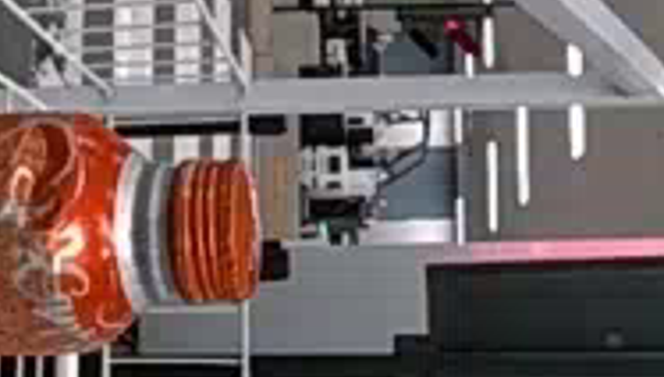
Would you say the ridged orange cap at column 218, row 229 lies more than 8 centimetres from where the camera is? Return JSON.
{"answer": true}
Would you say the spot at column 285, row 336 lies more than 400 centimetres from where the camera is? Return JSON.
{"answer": false}
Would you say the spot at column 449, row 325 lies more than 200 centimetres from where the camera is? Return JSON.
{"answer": false}
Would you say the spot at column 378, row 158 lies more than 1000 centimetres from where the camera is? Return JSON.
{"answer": false}
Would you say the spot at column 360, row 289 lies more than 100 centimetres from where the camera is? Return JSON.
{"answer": true}
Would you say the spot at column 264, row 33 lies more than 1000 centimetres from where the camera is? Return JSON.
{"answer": false}
